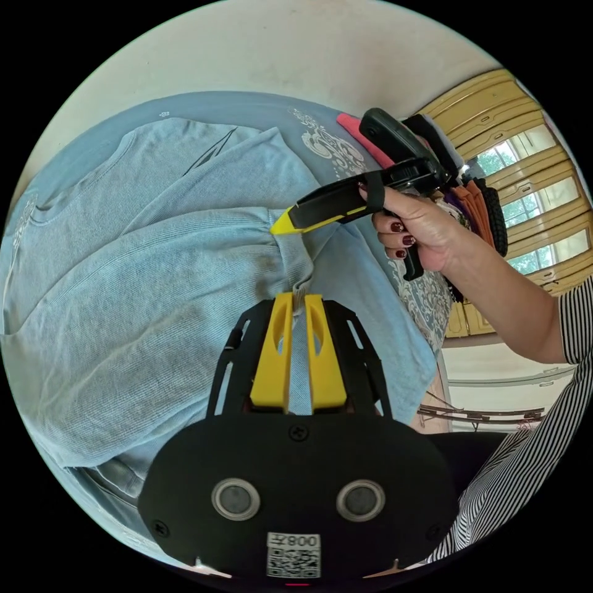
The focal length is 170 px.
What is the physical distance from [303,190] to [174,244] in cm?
24.4

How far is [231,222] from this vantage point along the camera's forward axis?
198 millimetres

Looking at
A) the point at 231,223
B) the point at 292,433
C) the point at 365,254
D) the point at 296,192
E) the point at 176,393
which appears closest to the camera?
the point at 292,433

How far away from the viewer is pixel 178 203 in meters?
0.18

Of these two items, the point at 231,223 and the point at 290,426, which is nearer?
the point at 290,426

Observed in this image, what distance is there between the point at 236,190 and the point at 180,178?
0.312ft

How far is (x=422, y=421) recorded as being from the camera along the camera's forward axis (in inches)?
60.76

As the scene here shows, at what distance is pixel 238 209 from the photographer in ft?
0.68

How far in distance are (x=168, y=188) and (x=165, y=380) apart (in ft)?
0.85

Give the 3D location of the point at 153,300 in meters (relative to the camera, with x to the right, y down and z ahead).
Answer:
(-0.162, -0.002, 0.154)

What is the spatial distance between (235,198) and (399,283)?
412 mm

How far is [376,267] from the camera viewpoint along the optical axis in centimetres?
35.2

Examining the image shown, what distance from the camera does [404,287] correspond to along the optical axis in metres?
0.41

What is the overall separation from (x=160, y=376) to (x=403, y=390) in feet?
1.53

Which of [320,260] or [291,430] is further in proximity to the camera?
[320,260]

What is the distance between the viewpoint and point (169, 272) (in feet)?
0.55

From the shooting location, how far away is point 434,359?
1.341 ft

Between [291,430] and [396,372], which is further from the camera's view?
[396,372]

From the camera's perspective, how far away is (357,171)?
1.431 feet

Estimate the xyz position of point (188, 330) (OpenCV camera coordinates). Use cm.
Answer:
(-11.9, 3.0, 16.4)

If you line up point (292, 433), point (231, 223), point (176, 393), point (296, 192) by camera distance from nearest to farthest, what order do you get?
point (292, 433)
point (176, 393)
point (231, 223)
point (296, 192)

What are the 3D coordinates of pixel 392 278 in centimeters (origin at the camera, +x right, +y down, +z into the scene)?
(23.4, -6.0, 39.0)

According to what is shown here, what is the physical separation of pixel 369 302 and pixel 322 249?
0.15 m
